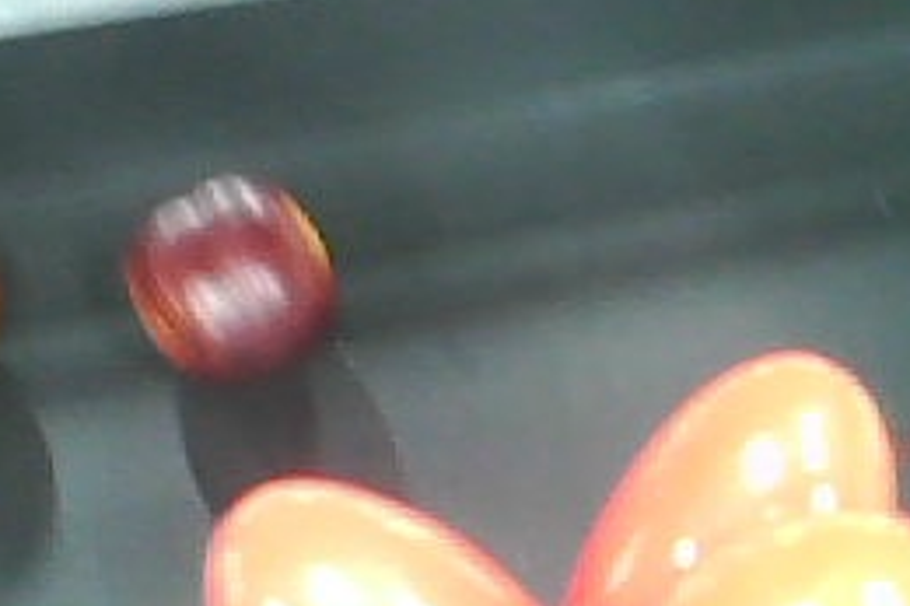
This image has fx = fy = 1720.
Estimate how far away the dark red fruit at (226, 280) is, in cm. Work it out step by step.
True size ≈ 6.0 cm
Endpoints: (146, 321), (318, 235)
Apparent size = √((318 − 146)² + (321 − 235)²) = 192 px
Depth = focal length × true size / apparent size = 1720 × 6.0 / 192 = 53.8 cm
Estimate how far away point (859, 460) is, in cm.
11.5
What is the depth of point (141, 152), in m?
0.634
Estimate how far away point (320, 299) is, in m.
0.555
